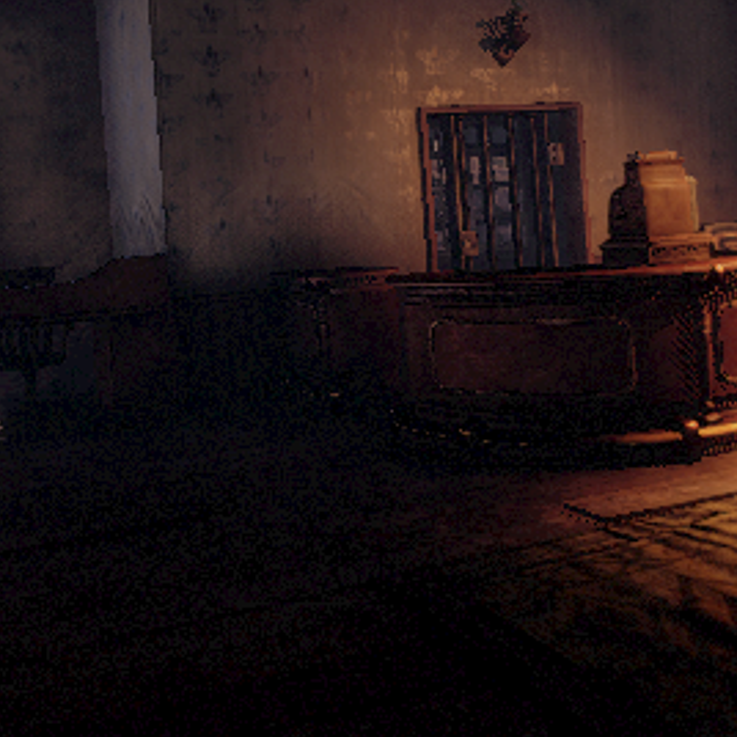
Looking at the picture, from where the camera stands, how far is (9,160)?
7557mm

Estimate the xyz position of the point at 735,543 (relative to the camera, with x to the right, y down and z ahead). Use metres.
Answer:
(1.31, 0.60, 3.68)

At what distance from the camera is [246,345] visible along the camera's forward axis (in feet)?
22.2

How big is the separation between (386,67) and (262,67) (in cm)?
110

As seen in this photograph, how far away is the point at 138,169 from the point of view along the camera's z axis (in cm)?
690

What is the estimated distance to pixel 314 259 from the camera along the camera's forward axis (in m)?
7.01

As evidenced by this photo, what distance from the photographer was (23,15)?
743cm

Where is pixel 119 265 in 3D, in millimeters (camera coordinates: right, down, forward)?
(-1776, -735, 5985)

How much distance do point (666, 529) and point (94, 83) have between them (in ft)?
21.0

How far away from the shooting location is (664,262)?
500 centimetres

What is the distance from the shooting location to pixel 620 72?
8237 millimetres

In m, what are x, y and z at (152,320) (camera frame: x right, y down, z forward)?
(-1.58, -0.36, 6.19)

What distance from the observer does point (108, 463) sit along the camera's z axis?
525cm

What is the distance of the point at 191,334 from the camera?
655 cm

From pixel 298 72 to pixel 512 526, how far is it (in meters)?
4.20

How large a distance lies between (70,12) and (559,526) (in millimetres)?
6470
